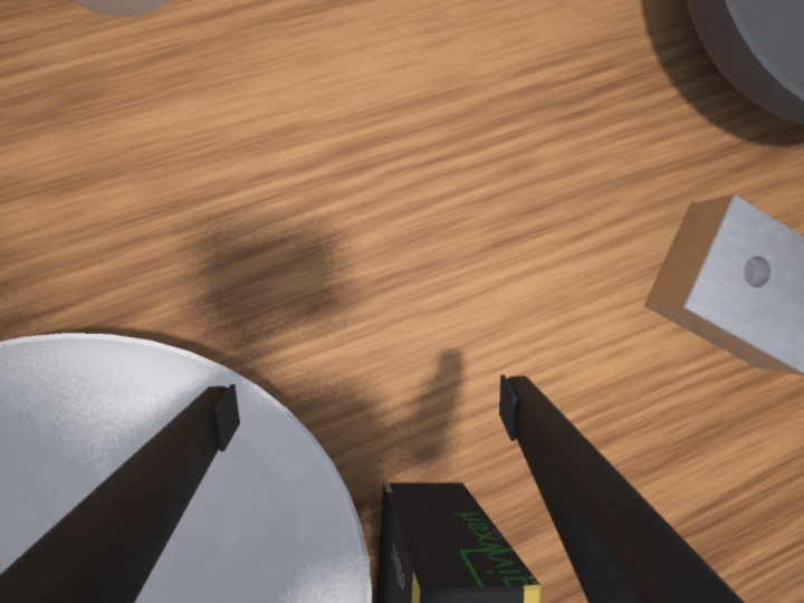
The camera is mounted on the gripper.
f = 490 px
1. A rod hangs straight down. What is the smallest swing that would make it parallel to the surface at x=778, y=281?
90°
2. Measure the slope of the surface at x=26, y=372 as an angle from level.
38°
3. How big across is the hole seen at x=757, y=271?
0.5 in
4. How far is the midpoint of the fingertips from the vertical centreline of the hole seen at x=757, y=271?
6.3 in
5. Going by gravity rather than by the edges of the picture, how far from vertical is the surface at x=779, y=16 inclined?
90°
